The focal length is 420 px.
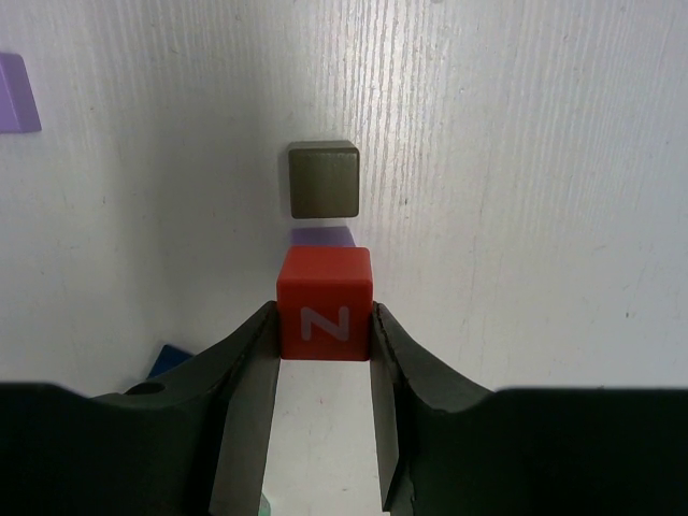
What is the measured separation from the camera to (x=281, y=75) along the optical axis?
0.605ft

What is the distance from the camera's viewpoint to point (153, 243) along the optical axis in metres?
0.207

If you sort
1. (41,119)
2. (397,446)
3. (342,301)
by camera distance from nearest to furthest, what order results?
(397,446) < (342,301) < (41,119)

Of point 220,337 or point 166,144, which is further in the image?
point 220,337

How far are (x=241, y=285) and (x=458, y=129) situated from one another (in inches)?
5.26

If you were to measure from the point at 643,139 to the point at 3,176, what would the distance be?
1.010 feet

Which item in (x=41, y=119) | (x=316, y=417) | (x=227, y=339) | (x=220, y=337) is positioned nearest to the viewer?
(x=227, y=339)

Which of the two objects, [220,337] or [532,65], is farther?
[220,337]

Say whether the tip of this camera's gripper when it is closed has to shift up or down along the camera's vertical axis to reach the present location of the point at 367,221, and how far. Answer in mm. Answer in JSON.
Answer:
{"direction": "up", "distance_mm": 38}

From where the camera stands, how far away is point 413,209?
21.4 cm

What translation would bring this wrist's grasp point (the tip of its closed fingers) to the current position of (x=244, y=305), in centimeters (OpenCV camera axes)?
(-4.7, 0.5, 7.5)

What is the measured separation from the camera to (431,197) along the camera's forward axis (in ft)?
0.696

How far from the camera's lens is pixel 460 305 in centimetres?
23.8

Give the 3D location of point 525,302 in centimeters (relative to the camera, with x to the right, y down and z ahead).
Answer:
(10.4, 2.2, 24.1)

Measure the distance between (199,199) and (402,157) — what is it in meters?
0.100

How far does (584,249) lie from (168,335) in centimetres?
23.3

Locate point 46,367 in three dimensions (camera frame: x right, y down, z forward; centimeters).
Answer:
(-16.3, 5.6, 22.7)

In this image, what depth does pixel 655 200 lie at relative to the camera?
224 millimetres

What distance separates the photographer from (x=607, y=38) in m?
0.191

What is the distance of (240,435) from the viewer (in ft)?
0.287

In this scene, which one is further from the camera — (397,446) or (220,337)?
(220,337)

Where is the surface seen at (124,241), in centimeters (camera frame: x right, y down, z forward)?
(-10.8, -1.1, 20.5)

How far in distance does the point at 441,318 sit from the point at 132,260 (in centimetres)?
16.7

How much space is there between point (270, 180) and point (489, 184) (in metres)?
0.109

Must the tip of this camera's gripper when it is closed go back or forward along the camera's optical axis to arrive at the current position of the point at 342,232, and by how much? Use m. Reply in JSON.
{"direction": "forward", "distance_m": 0.065}

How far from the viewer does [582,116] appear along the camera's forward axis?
0.204 metres

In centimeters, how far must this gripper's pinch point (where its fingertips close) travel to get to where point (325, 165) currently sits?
6.2
